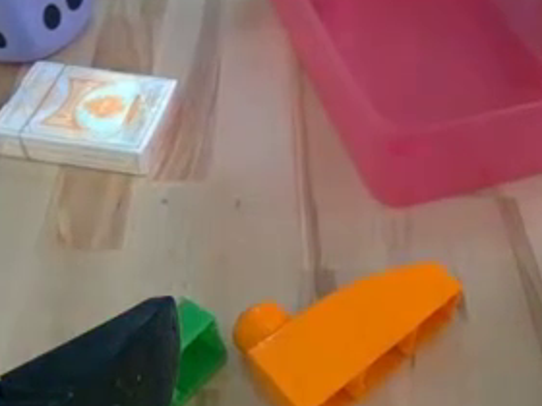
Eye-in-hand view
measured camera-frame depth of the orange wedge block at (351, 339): 10.5 in
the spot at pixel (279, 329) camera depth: 10.6 in
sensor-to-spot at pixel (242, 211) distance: 14.0 in
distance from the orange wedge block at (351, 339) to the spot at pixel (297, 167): 5.3 in
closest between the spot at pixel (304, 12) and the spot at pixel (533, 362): the spot at pixel (533, 362)
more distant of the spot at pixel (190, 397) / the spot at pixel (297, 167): the spot at pixel (297, 167)
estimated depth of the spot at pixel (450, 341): 11.6 in
